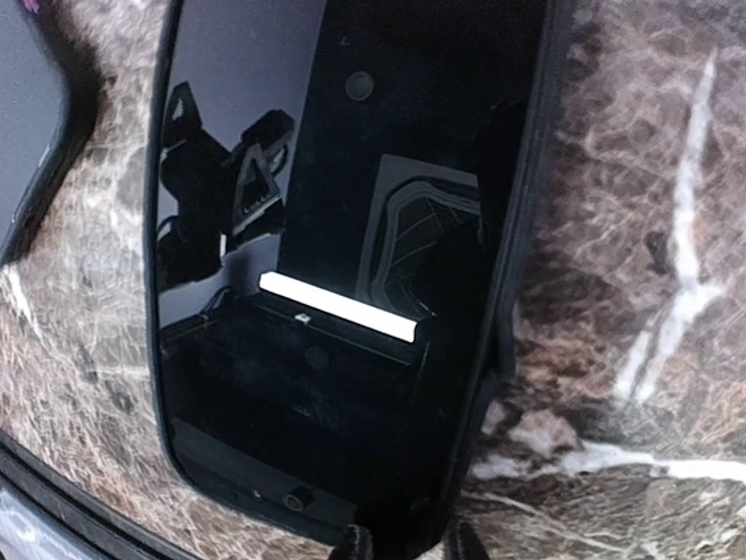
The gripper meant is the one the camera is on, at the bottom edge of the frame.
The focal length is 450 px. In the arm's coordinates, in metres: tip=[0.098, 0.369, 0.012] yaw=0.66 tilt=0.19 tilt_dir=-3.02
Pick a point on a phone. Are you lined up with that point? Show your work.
Phone: at (346, 167)
Going straight down, the gripper lands at: (415, 510)
Gap right in the image ≈ -0.010 m
Gap up in the image ≈ 0.079 m
Image right, in the arm's axes = (cos(yaw), sin(yaw)) = (cos(0.66), sin(0.66)) = (0.790, 0.613)
Image up, in the arm's axes = (-sin(yaw), cos(yaw)) = (-0.613, 0.790)
Move = gap right * image right + gap up * image up = -0.010 * (0.790, 0.613) + 0.079 * (-0.613, 0.790) = (-0.056, 0.056) m
Target = tip + move = (0.098, 0.369) + (-0.056, 0.056) = (0.042, 0.425) m
Length of the move = sqrt((-0.056)^2 + 0.056^2) = 0.079 m
Lined up (within 0.02 m)? 0.079 >= 0.02, so no
